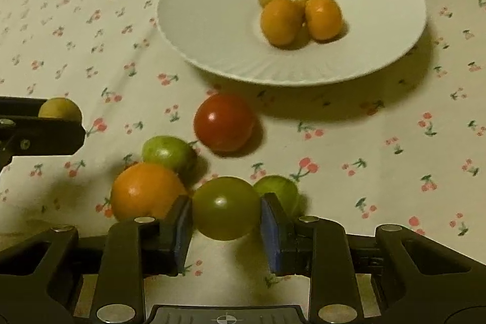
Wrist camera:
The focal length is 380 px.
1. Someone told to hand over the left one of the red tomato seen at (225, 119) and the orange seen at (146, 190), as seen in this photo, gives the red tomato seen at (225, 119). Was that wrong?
yes
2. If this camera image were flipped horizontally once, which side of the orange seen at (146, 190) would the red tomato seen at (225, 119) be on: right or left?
left
